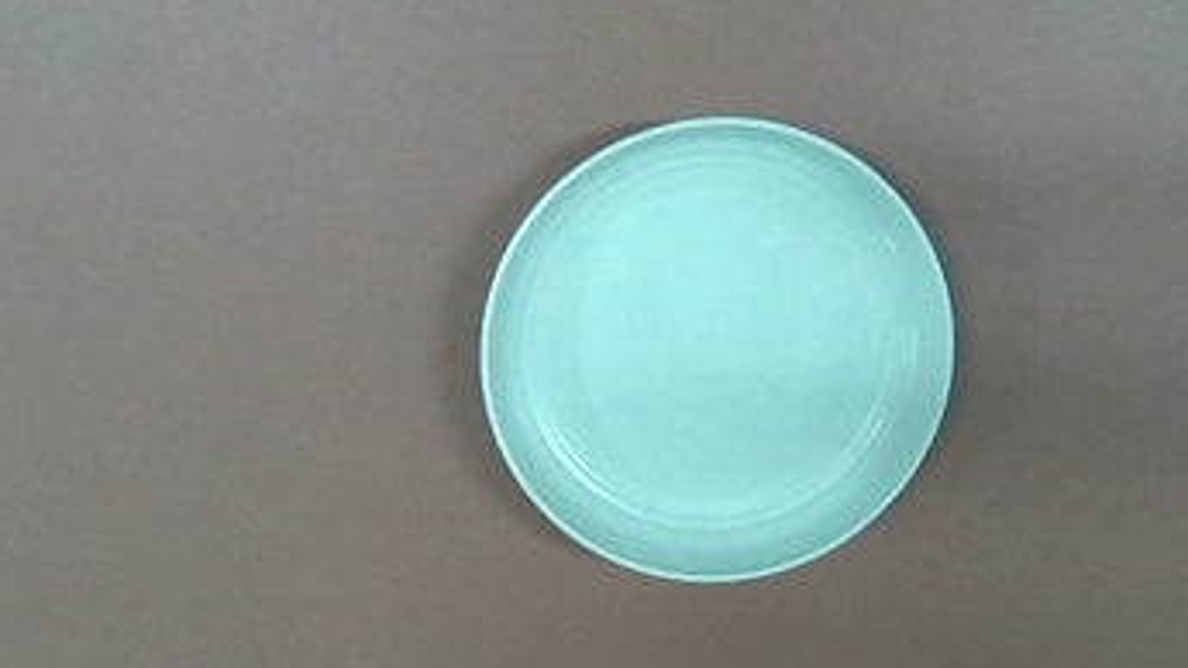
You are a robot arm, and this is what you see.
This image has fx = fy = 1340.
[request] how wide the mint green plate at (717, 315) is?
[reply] 19.9 cm
